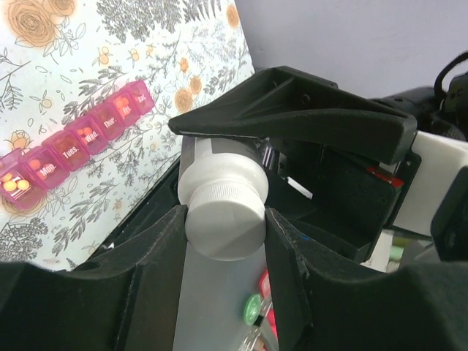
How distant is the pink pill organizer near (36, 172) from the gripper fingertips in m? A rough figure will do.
Around 0.22 m, I'd say.
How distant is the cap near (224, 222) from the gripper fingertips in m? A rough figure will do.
Around 0.02 m, I'd say.
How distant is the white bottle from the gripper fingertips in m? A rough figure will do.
Around 0.02 m, I'd say.
